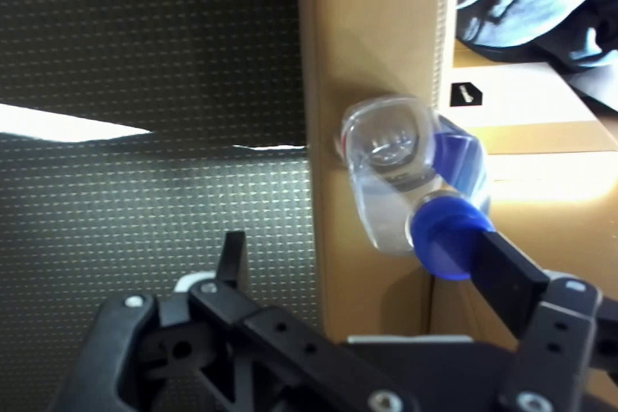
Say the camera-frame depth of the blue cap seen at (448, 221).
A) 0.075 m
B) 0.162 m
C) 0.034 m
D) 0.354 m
B) 0.162 m
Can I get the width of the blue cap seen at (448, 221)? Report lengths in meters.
0.026 m.
